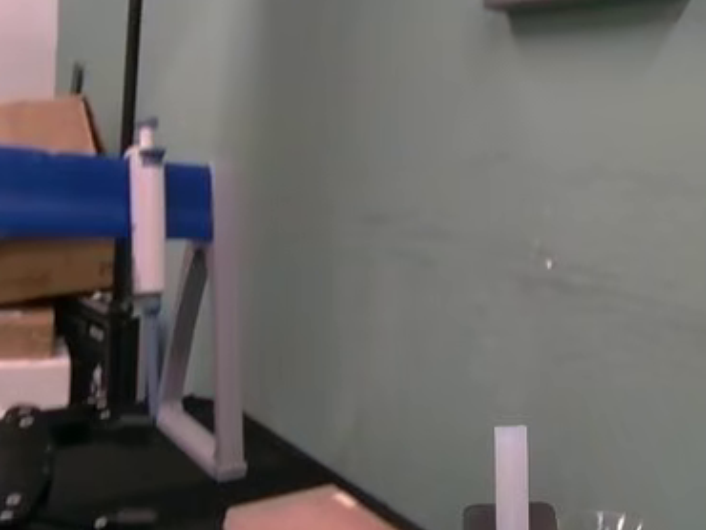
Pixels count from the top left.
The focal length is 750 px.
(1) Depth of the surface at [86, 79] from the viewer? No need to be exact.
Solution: 234 cm
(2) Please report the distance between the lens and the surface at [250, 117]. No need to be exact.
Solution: 144 cm
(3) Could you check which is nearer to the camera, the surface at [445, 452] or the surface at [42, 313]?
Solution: The surface at [445, 452]
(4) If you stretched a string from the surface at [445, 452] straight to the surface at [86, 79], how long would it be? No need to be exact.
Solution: 181 cm
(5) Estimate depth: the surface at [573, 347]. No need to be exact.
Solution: 81 cm
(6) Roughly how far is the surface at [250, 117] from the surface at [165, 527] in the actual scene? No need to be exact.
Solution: 96 cm
